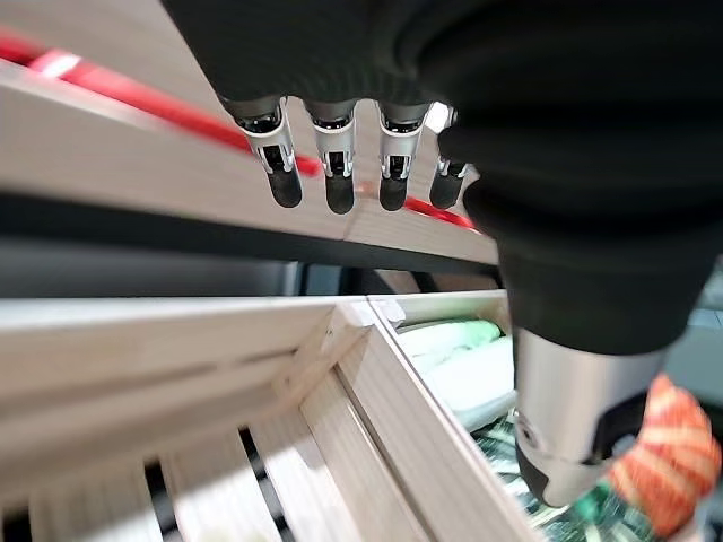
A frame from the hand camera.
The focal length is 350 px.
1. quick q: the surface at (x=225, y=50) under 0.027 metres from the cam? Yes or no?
no
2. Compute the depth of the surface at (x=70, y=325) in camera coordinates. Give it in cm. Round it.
roughly 17 centimetres
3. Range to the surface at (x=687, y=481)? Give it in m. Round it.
roughly 0.44 metres
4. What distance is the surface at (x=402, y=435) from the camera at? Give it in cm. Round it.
roughly 32 centimetres
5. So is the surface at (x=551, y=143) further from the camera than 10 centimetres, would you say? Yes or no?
no
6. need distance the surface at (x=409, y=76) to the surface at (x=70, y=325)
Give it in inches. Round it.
roughly 7 inches
